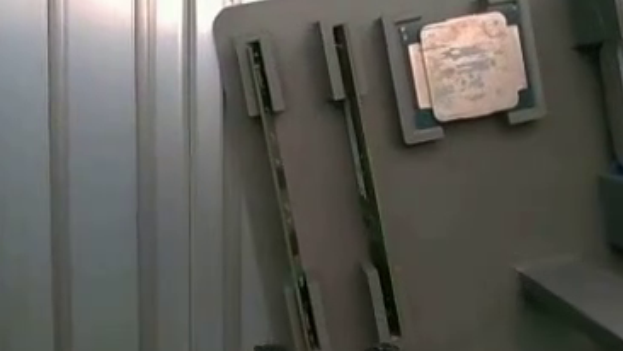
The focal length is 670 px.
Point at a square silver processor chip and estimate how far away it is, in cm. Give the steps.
Pixel: (474, 60)
Edge pixels: (465, 16), (482, 115)
Size in pixels = √((482 − 465)² + (115 − 16)²) = 100 px
Real size ≈ 4.4 cm
Distance from the camera = focal length × real size / size in pixels = 670 × 4.4 / 100 = 29.5 cm
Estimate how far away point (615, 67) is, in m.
0.287
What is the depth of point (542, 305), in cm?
31.2
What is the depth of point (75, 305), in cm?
31.1
